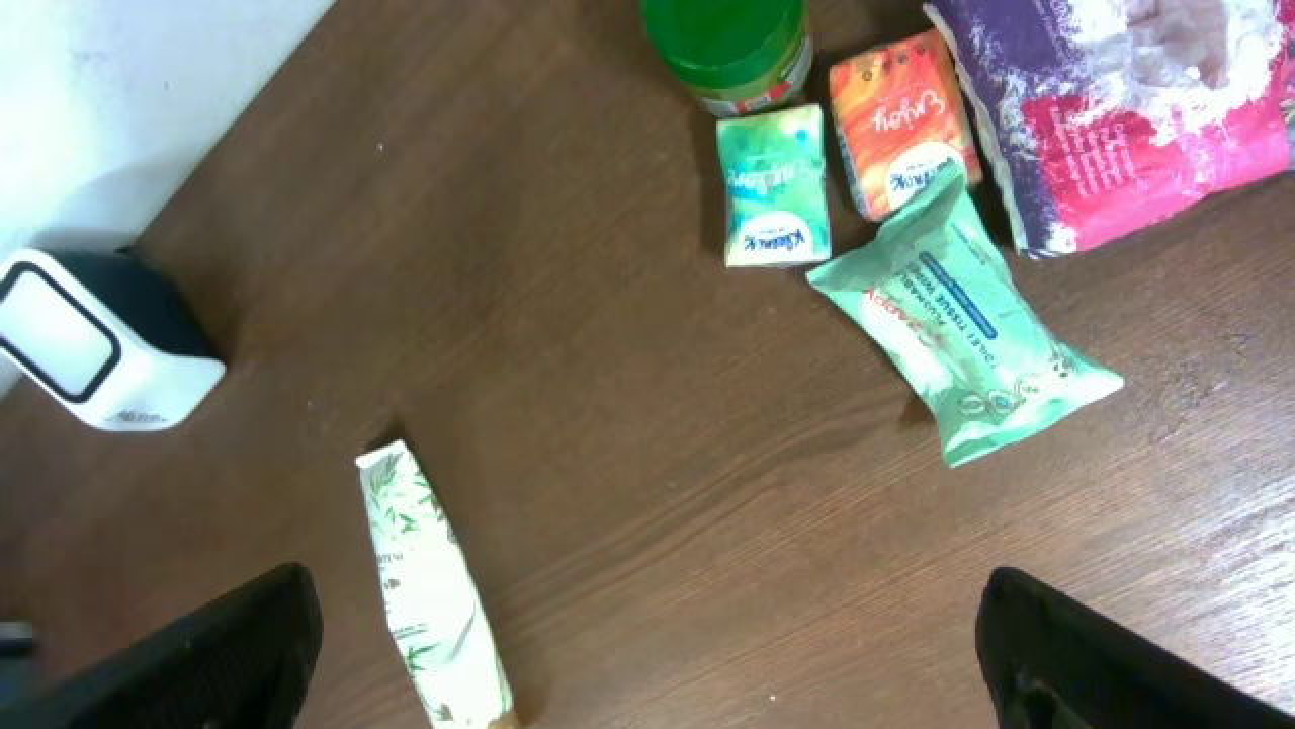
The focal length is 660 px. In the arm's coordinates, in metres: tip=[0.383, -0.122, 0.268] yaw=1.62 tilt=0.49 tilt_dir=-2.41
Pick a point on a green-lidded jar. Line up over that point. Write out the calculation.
Green-lidded jar: at (723, 41)
Spot straight below the gripper: (807, 402)
Gap right in the image ≈ -0.029 m
Gap up in the image ≈ 0.158 m
Image right, in the arm's axes = (cos(yaw), sin(yaw)) = (cos(1.62), sin(1.62)) = (-0.049, 0.999)
Image up, in the arm's axes = (-sin(yaw), cos(yaw)) = (-0.999, -0.049)
Move = gap right * image right + gap up * image up = -0.029 * (-0.049, 0.999) + 0.158 * (-0.999, -0.049) = (-0.156, -0.037) m
Goal = tip + move = (0.383, -0.122) + (-0.156, -0.037) = (0.227, -0.159) m
Distance to move = sqrt((-0.156)^2 + (-0.037)^2) = 0.160 m
Lined up before the move (within 0.02 m)? 0.160 >= 0.02, so no
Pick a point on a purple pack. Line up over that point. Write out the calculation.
Purple pack: at (1134, 102)
Spot straight below the gripper: (807, 402)
Gap right in the image ≈ 0.123 m
Gap up in the image ≈ 0.126 m
Image right, in the arm's axes = (cos(yaw), sin(yaw)) = (cos(1.62), sin(1.62)) = (-0.049, 0.999)
Image up, in the arm's axes = (-sin(yaw), cos(yaw)) = (-0.999, -0.049)
Move = gap right * image right + gap up * image up = 0.123 * (-0.049, 0.999) + 0.126 * (-0.999, -0.049) = (-0.132, 0.117) m
Goal = tip + move = (0.383, -0.122) + (-0.132, 0.117) = (0.251, -0.005) m
Distance to move = sqrt((-0.132)^2 + 0.117^2) = 0.176 m
Lined up before the move (within 0.02 m)? 0.176 >= 0.02, so no
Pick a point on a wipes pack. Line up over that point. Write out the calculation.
Wipes pack: at (962, 333)
Spot straight below the gripper: (807, 402)
Gap right in the image ≈ 0.070 m
Gap up in the image ≈ 0.038 m
Image right, in the arm's axes = (cos(yaw), sin(yaw)) = (cos(1.62), sin(1.62)) = (-0.049, 0.999)
Image up, in the arm's axes = (-sin(yaw), cos(yaw)) = (-0.999, -0.049)
Move = gap right * image right + gap up * image up = 0.070 * (-0.049, 0.999) + 0.038 * (-0.999, -0.049) = (-0.041, 0.068) m
Goal = tip + move = (0.383, -0.122) + (-0.041, 0.068) = (0.342, -0.054) m
Distance to move = sqrt((-0.041)^2 + 0.068^2) = 0.079 m
Lined up before the move (within 0.02 m)? 0.079 >= 0.02, so no
